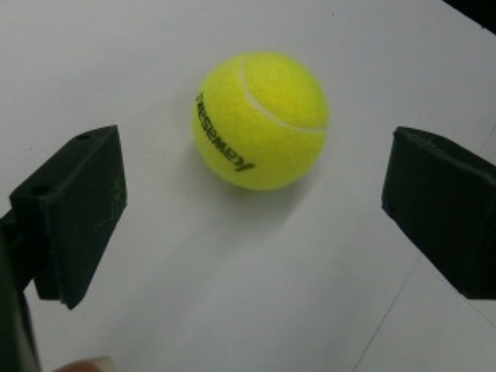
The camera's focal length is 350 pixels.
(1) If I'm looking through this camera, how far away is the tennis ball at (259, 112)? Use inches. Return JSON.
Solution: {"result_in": 5.7}
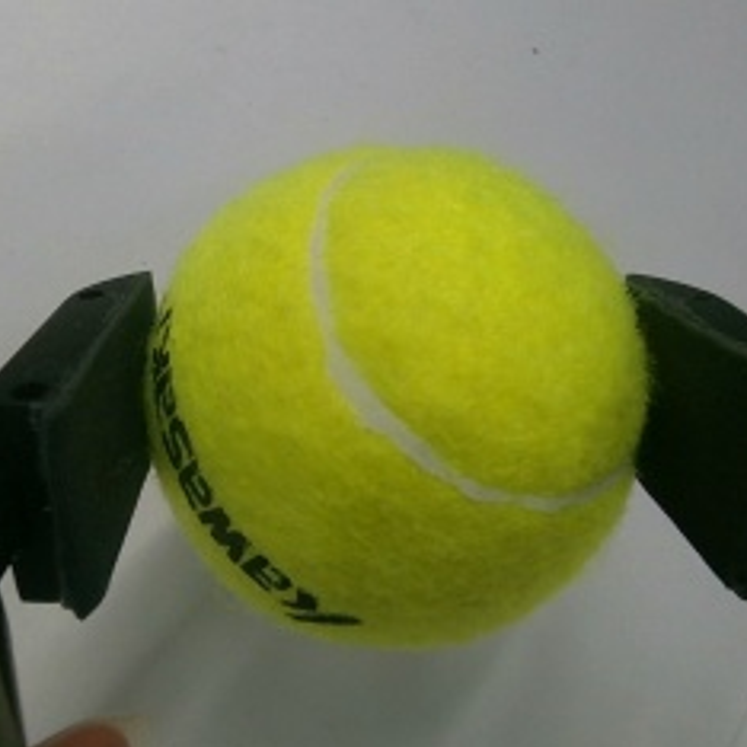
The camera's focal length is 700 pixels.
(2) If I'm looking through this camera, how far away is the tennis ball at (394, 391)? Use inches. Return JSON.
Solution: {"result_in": 3.0}
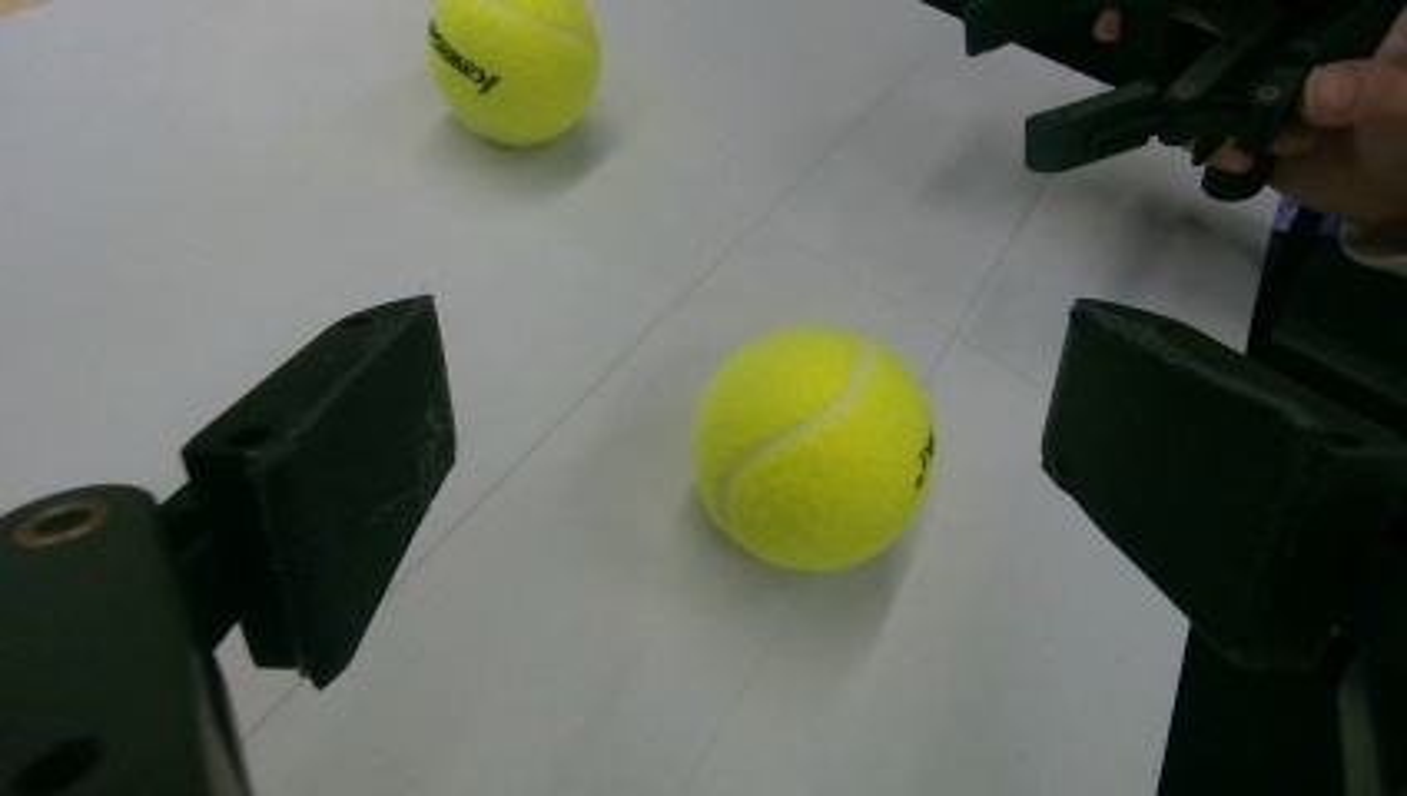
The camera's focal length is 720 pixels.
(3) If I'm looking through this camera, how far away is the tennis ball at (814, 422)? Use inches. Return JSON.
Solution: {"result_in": 6.9}
